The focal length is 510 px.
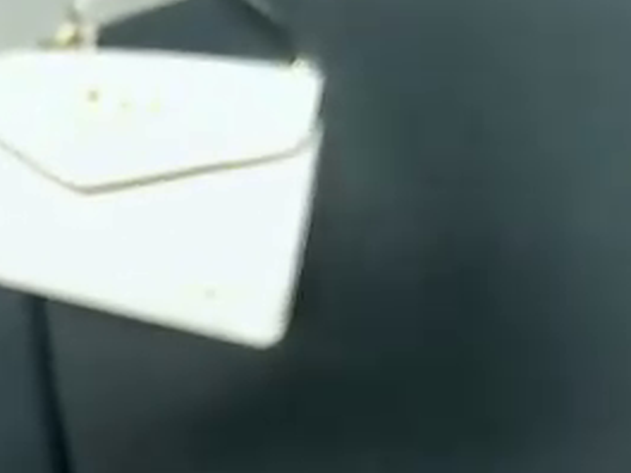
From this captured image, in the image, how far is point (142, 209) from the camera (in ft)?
0.685

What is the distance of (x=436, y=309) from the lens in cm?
26.7

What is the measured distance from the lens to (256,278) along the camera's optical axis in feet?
0.669

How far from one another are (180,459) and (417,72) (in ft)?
0.858

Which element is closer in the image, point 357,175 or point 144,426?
point 144,426

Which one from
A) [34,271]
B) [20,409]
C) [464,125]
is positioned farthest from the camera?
[464,125]

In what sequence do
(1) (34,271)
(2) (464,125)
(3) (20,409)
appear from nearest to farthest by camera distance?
(1) (34,271) < (3) (20,409) < (2) (464,125)

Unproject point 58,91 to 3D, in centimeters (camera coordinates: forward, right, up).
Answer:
(22.6, -12.3, 7.7)

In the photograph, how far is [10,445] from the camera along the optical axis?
0.779 feet

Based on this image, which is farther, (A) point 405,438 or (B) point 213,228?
(A) point 405,438

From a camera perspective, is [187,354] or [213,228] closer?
[213,228]

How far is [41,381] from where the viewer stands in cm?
24.8

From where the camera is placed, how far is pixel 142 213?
0.683 ft

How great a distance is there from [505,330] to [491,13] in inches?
8.18

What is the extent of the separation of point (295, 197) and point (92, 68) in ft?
0.407

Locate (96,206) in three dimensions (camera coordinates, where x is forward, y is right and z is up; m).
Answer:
(0.208, -0.094, 0.015)

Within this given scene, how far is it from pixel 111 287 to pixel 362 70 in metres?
0.195

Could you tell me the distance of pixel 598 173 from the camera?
291 mm

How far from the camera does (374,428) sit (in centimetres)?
25.1

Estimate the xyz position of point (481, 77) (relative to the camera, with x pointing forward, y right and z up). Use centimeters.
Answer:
(30.1, 10.9, 10.1)

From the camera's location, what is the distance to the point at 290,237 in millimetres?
210

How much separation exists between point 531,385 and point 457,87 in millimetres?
175

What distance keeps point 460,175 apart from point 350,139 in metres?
0.066
